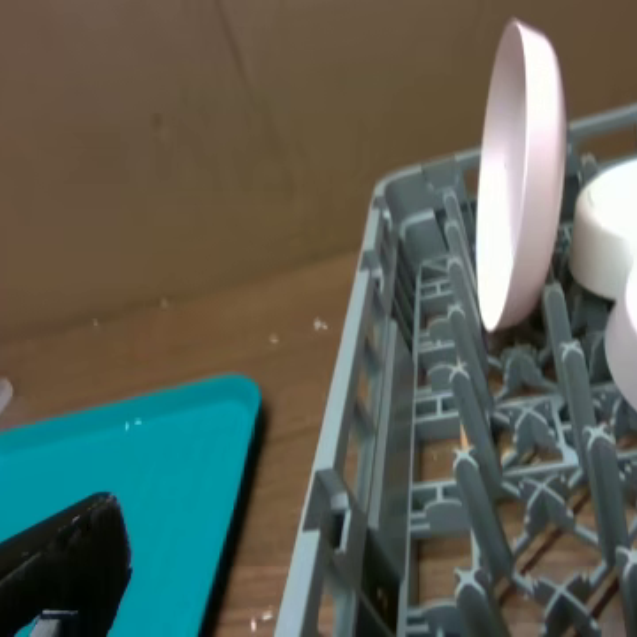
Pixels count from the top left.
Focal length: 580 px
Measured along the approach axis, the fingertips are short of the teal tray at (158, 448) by 29.1 centimeters.
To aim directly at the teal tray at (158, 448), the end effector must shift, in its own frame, down.
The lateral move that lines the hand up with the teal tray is 19.0 centimeters to the left.
